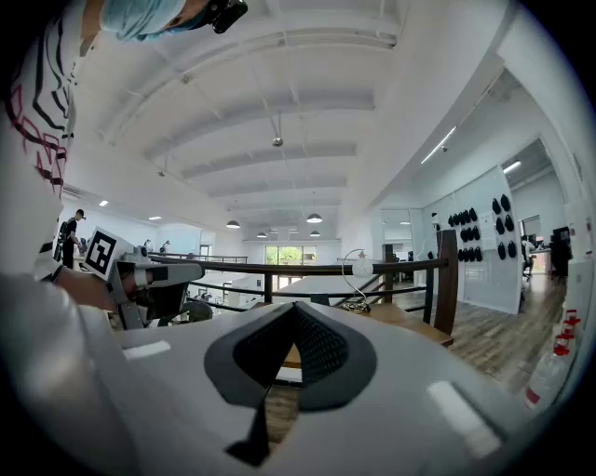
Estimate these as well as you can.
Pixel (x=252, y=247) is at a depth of 7.68 metres.
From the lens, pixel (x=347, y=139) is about 3.06 metres away.
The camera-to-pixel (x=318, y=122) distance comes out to 2.59 metres.
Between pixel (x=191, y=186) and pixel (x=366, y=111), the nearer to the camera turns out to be pixel (x=366, y=111).
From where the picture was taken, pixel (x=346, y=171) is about 4.30 metres away.
